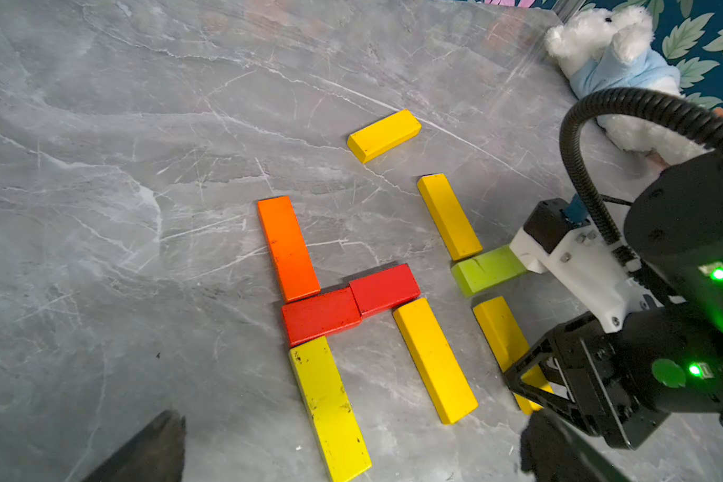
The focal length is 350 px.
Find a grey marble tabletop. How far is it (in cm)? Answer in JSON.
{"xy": [93, 184], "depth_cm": 29.0}
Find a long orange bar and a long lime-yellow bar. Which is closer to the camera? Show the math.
Long orange bar: at (287, 249), depth ~ 29.5 cm
Long lime-yellow bar: at (329, 412), depth ~ 24.8 cm
Comparison: 24.8 < 29.5
Answer: long lime-yellow bar
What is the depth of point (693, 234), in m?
0.136
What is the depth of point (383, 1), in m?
0.551
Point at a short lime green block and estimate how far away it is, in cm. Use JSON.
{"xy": [485, 270], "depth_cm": 34.4}
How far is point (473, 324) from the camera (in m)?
0.330
